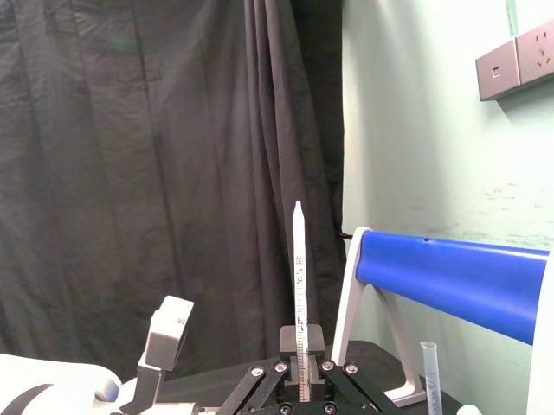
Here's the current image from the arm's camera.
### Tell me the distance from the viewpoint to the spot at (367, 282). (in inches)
Looks like 18.4 in.

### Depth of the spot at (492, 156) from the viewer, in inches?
It's about 27.8 in away.

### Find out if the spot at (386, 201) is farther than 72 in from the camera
No

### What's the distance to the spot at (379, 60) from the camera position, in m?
Roughly 1.048 m.

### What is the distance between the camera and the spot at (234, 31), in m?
Around 1.138 m.

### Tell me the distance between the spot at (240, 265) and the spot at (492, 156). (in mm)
Close to 762 mm.

